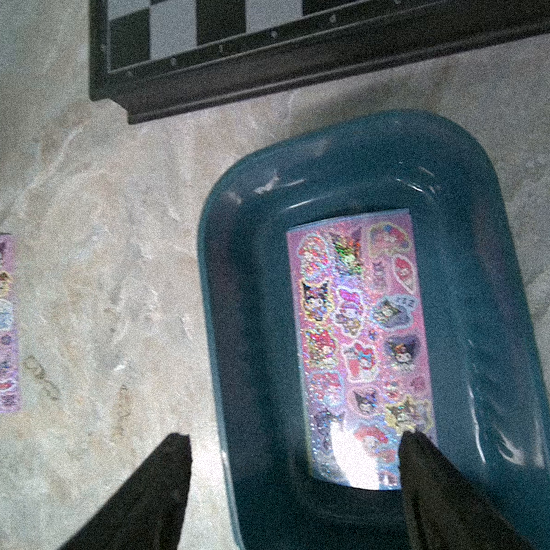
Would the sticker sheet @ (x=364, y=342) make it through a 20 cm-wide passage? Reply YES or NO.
YES.
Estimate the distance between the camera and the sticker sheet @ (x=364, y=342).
21.2 cm.
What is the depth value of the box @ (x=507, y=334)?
16.1 cm.
